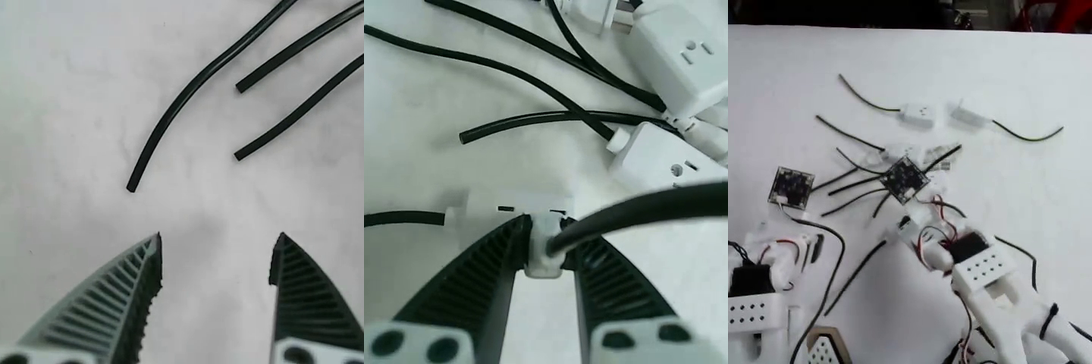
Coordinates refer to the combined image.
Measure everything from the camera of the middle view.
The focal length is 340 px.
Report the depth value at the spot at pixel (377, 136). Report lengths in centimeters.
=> around 15.5 centimetres
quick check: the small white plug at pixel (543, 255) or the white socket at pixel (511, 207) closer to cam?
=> the small white plug
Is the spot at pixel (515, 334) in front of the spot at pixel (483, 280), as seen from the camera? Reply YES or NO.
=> NO
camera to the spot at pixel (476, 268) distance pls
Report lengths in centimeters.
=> around 10.0 centimetres
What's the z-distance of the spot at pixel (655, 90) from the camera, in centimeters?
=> around 16.0 centimetres
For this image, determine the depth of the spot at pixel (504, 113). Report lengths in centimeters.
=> around 16.4 centimetres
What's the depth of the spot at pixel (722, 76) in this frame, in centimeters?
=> around 14.8 centimetres
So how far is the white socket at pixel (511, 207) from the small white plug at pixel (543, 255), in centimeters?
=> around 3.4 centimetres
